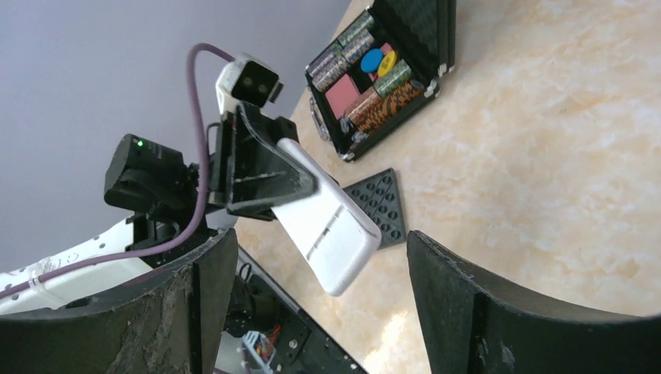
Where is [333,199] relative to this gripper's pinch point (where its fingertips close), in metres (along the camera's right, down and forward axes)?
(0.006, -0.014, 0.083)

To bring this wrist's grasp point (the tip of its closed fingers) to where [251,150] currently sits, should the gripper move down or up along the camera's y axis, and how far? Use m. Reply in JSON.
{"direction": "up", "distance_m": 0.054}

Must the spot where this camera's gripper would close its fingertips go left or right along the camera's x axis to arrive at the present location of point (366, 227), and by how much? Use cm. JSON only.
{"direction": "right", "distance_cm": 2.7}

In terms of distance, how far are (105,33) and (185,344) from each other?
2.223 ft

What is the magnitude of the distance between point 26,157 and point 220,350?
49.7cm

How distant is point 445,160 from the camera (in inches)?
20.26

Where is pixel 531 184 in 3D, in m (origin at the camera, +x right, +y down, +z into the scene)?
(0.257, -0.006, 0.427)

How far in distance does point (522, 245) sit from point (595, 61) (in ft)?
0.835

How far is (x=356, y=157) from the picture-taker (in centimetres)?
61.8

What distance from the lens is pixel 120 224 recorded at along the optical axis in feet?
1.250

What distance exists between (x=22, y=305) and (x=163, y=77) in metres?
0.459

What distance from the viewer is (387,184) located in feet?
1.832

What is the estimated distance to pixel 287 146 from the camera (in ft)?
0.923

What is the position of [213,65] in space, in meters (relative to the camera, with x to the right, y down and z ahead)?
(-0.250, -0.264, 0.713)

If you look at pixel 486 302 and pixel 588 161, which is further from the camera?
pixel 588 161

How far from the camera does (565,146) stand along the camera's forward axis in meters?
0.416

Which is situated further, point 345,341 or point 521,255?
point 345,341

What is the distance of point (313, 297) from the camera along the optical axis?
58.9 centimetres

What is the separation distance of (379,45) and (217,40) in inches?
13.25

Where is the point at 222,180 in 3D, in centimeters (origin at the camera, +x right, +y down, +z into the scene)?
(-9.3, -0.8, 28.9)

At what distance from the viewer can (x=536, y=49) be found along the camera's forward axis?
48.1 cm

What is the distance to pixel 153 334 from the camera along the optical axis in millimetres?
76

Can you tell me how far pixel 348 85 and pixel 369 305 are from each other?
1.387 ft

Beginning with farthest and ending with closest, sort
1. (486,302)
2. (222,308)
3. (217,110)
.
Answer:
(217,110) > (222,308) > (486,302)

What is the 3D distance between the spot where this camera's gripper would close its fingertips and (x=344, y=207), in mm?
77

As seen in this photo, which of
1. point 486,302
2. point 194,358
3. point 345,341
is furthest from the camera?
point 345,341

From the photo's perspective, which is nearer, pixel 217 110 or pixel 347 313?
pixel 347 313
